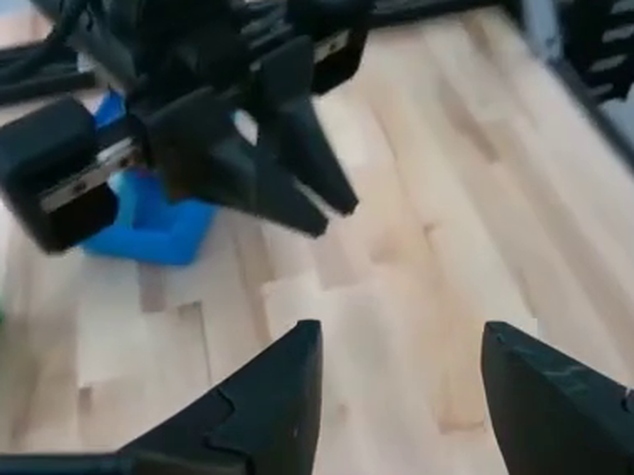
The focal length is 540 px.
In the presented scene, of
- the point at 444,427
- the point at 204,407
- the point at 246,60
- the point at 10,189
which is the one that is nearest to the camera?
the point at 204,407

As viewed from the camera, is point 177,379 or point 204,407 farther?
point 177,379

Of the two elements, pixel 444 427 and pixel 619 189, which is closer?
pixel 444 427

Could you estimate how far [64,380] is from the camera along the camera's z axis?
370mm

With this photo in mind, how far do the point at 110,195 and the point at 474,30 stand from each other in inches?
18.03

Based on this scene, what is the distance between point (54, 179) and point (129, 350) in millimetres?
205

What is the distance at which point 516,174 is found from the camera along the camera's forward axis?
0.44 m

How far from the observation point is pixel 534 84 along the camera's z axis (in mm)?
507

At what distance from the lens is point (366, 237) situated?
1.369ft

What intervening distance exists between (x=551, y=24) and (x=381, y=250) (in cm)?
30.8

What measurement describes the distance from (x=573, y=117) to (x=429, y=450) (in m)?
0.33

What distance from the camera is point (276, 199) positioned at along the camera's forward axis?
0.719ft

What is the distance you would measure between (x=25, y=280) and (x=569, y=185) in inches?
17.07

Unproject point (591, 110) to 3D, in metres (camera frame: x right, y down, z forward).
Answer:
(0.251, -0.116, 0.478)

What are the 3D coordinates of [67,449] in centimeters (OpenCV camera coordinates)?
(-15.4, 13.2, 34.2)

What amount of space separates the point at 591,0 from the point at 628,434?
673mm

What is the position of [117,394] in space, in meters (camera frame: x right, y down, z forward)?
(-0.130, 0.103, 0.361)

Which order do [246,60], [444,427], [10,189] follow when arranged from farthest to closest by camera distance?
1. [444,427]
2. [246,60]
3. [10,189]

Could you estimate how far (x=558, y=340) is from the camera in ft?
1.15

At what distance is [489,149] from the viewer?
1.514 feet

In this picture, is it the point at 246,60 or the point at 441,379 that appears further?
the point at 441,379

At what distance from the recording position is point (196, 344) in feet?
1.24

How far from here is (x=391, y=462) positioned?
12.50 inches
